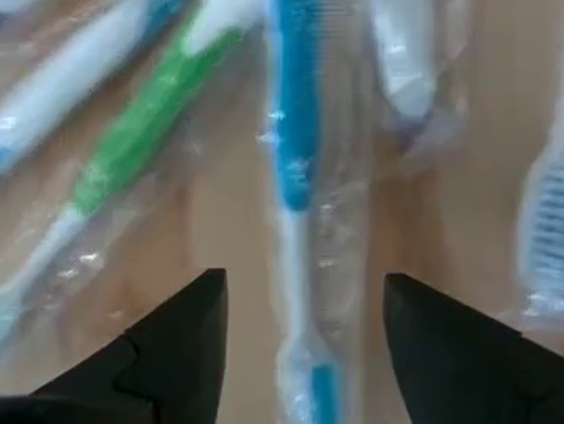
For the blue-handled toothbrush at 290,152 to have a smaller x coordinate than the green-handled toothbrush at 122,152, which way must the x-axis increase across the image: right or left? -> left
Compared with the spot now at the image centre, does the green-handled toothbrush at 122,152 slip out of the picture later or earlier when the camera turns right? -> earlier
